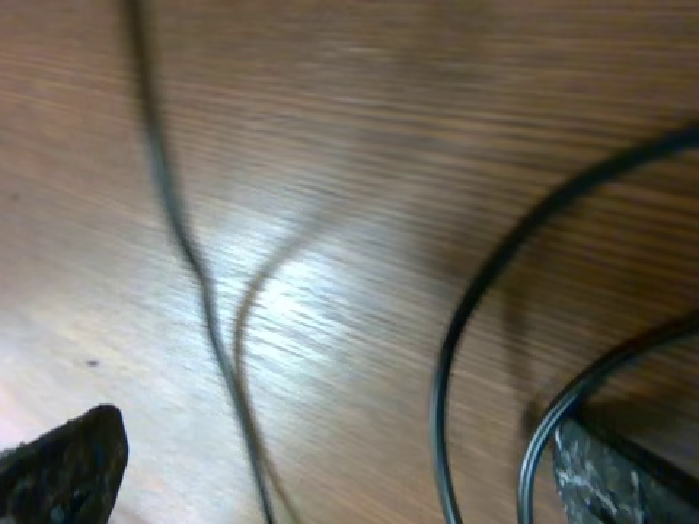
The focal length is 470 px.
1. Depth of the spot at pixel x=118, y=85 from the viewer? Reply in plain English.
About 14.8 cm from the camera.
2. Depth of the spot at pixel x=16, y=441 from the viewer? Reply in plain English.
About 30.0 cm from the camera.
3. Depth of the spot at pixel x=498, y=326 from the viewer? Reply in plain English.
About 10.0 cm from the camera.
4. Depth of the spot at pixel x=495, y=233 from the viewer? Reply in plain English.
About 9.5 cm from the camera.
